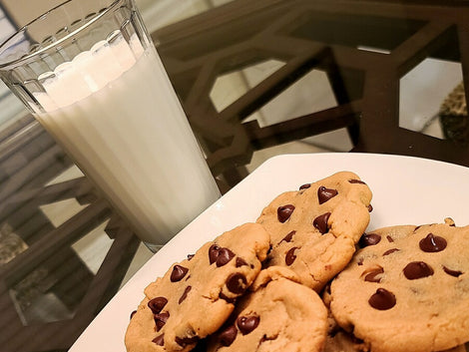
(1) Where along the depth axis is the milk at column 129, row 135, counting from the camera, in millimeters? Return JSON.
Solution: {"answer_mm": 435}
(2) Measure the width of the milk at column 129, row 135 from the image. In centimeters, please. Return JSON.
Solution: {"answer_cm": 6.1}
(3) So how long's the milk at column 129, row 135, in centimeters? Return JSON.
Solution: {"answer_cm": 10.4}
